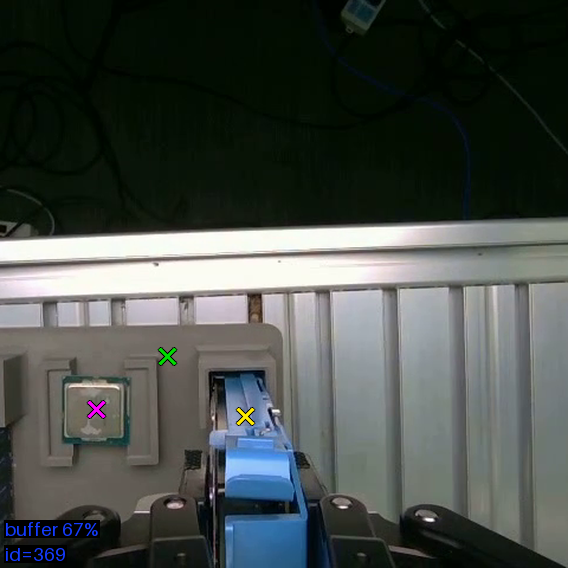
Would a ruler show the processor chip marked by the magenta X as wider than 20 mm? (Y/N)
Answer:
Y
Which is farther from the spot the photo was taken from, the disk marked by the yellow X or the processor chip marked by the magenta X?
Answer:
The processor chip
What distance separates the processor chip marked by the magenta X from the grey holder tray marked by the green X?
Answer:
48 mm
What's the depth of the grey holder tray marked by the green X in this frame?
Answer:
265 mm
